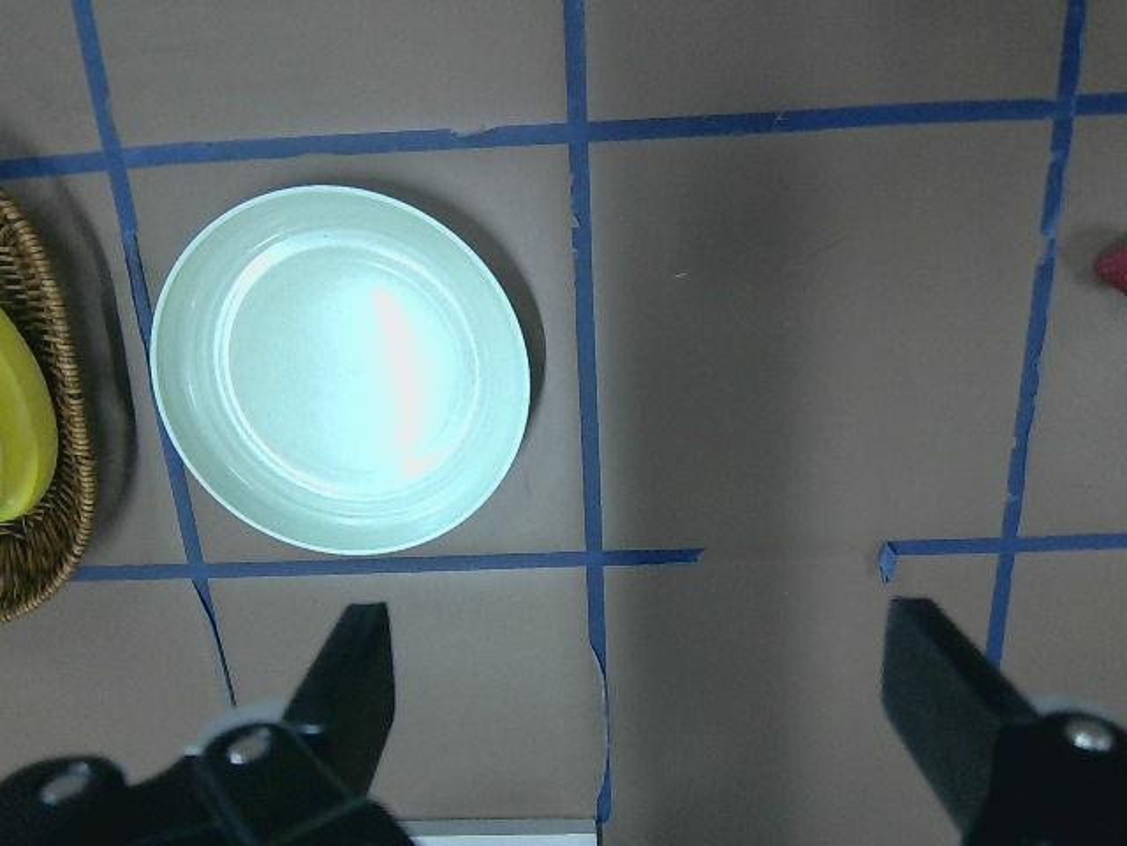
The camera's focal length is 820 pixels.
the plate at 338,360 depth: 44.6 cm
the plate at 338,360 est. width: 19.7 cm
